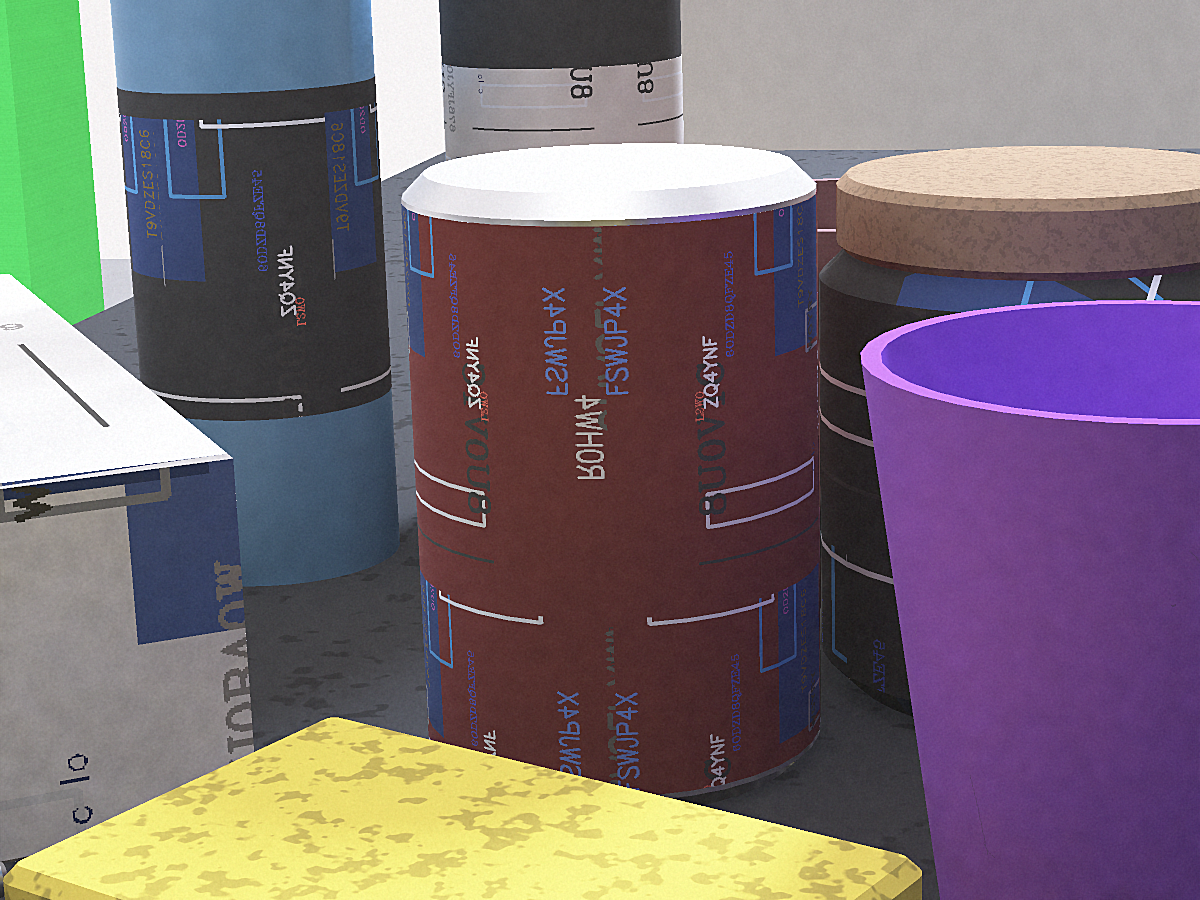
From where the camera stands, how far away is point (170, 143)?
52.4cm

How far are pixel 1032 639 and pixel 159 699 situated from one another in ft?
0.526

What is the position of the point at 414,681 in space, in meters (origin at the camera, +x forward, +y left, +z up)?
(0.480, 0.038, -0.048)

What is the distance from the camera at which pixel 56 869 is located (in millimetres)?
308

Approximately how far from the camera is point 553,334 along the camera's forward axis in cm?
38.6

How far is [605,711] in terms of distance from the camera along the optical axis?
40.2 cm

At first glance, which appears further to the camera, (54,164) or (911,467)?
(54,164)

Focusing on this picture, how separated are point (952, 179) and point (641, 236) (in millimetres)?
87

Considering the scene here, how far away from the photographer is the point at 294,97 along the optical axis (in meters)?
0.522

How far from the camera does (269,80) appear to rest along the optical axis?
51.9cm

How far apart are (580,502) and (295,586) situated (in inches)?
6.66

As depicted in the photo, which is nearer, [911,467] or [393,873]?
[393,873]

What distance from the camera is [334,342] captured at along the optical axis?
0.540 meters

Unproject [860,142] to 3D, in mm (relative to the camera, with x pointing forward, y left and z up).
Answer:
(5094, -570, 673)

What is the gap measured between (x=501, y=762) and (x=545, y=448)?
6.9cm

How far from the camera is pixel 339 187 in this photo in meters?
0.534

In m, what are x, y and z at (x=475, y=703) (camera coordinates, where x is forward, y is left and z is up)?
(0.413, 0.022, -0.045)

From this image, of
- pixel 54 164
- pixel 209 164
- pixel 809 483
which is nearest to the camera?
pixel 809 483

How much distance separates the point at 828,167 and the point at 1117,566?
94.4cm

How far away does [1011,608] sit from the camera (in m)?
0.318

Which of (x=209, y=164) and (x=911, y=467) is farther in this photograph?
(x=209, y=164)

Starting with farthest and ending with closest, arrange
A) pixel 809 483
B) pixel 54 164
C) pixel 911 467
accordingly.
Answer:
pixel 54 164
pixel 809 483
pixel 911 467

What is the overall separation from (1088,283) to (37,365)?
210 mm
